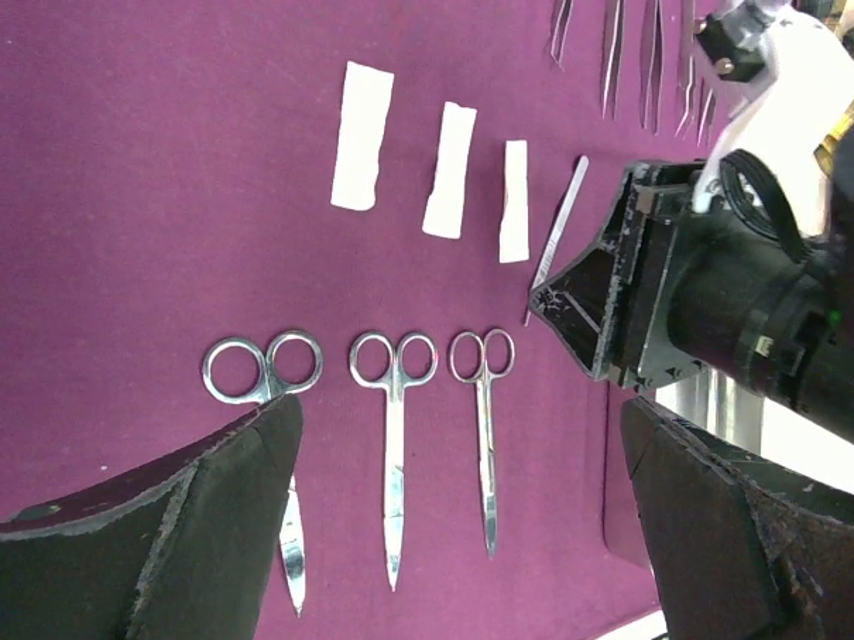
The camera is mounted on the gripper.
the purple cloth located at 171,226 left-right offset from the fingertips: 4.7 inches to the left
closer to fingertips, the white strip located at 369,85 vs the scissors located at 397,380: the scissors
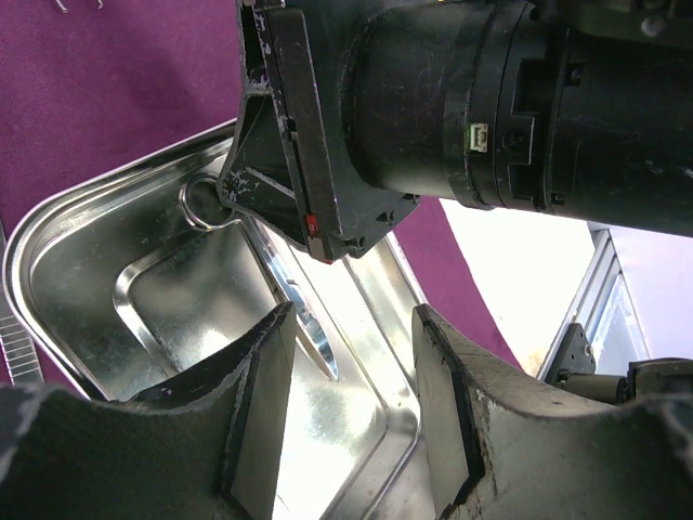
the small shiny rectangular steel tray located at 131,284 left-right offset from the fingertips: 3.9 inches to the left
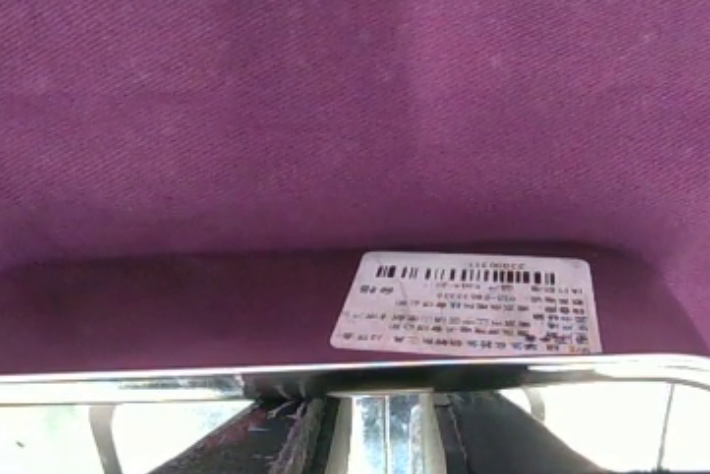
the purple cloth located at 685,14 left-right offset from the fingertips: 1.9 inches to the right
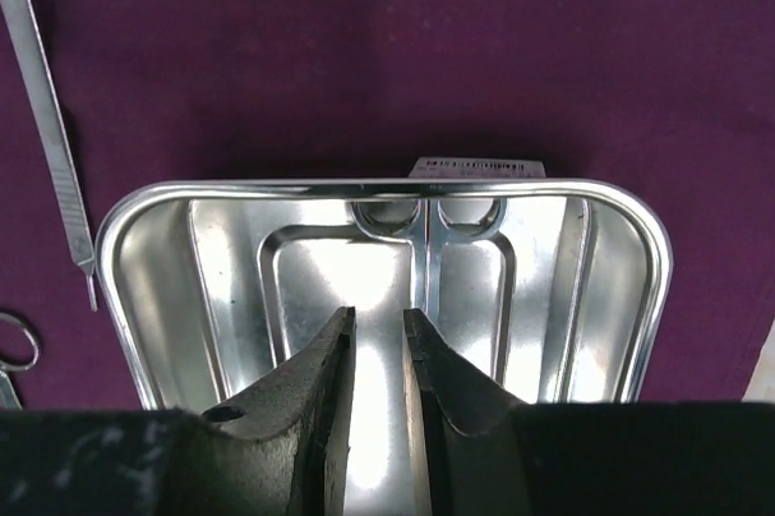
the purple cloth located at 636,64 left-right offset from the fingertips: 3.1 inches to the right
